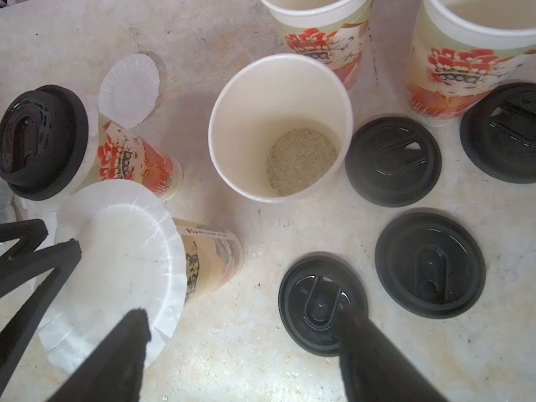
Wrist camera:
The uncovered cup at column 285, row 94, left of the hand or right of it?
For the uncovered cup at column 285, row 94, it's right.
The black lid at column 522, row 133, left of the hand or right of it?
For the black lid at column 522, row 133, it's right.
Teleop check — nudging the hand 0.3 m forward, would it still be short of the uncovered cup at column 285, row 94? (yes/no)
No
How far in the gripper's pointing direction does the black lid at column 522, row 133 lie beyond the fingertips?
18.3 cm from the fingertips.
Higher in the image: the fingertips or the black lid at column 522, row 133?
The black lid at column 522, row 133 is higher in the image.
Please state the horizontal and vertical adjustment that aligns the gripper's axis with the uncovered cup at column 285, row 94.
Move the gripper 3.3 cm to the right and 4.0 cm up.
